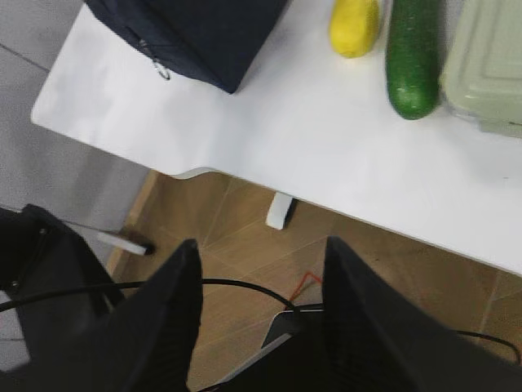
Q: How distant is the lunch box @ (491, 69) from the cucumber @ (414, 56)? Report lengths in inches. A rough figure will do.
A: Around 3 inches.
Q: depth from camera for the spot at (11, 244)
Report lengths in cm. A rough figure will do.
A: It's 51 centimeters away.
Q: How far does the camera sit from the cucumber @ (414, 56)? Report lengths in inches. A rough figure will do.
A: The camera is 13 inches from the cucumber @ (414, 56).
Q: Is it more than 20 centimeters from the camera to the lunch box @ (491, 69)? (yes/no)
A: Yes
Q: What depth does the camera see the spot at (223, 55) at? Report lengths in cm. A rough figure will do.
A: 43 centimeters or so.
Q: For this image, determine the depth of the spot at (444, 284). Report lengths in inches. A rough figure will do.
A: 40 inches or so.
